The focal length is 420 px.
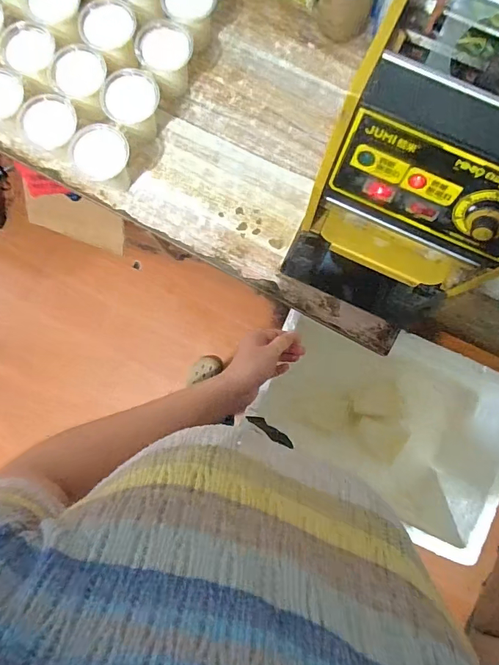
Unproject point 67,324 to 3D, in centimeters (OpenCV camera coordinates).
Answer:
(-64.5, -2.7, 148.7)

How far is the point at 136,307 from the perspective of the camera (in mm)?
1478

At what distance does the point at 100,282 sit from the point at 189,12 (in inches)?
36.65

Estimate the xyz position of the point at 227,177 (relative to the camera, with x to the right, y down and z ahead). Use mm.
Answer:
(-38, -271, 735)

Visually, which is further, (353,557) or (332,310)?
(332,310)

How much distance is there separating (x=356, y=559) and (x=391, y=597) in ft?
0.09

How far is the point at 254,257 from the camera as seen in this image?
71.9 centimetres

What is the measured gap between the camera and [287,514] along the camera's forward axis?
0.28 meters

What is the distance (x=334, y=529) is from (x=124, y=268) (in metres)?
1.29

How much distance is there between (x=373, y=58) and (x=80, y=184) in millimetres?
567

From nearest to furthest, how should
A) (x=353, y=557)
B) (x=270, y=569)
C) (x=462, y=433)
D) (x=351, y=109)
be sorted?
(x=270, y=569) < (x=353, y=557) < (x=351, y=109) < (x=462, y=433)

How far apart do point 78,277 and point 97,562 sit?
1.35 meters

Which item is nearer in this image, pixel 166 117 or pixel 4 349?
pixel 166 117

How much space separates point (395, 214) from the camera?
1.381 ft

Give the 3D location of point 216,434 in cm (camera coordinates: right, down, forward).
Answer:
(-2.6, 7.9, 32.7)

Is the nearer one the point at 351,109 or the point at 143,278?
the point at 351,109

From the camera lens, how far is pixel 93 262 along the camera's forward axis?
4.649 feet

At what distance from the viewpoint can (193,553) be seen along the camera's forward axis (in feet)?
0.76

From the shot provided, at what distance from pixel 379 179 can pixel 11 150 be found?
26.32 inches

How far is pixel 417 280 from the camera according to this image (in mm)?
544

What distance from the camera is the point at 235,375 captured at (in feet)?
1.61

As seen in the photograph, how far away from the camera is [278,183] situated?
739 millimetres

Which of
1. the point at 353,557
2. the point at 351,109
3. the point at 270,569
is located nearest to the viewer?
the point at 270,569
